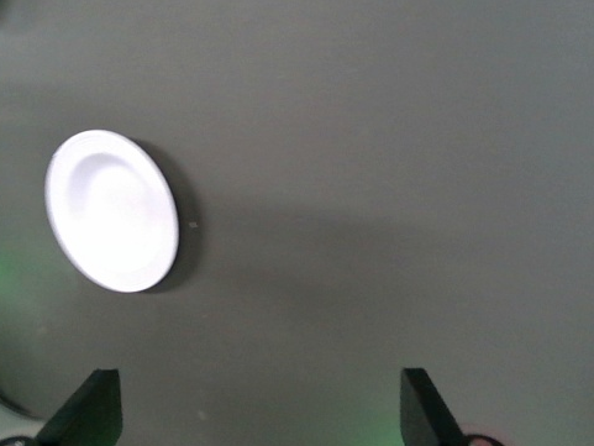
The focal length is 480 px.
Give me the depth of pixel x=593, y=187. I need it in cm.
about 42.6cm

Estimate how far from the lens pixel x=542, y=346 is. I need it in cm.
about 48.3cm

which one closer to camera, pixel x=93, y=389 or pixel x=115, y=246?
pixel x=93, y=389

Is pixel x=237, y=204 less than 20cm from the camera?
nope

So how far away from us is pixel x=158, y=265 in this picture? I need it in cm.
about 61.4cm

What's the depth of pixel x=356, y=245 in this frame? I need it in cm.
about 53.1cm

